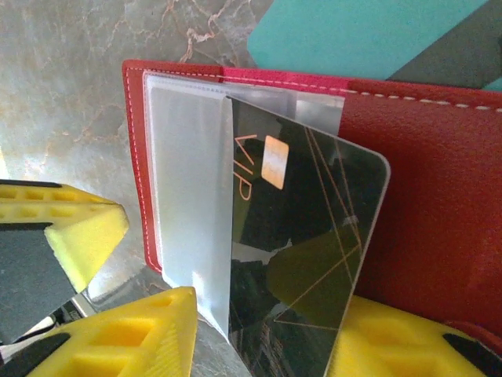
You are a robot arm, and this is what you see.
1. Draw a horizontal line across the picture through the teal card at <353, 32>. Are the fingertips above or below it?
Below.
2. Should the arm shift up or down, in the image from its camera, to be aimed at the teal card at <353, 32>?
Up.
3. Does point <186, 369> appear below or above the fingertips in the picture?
Below.
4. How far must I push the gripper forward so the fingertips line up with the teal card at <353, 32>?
~0.9 cm.
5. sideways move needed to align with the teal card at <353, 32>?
Right 2.2 cm.
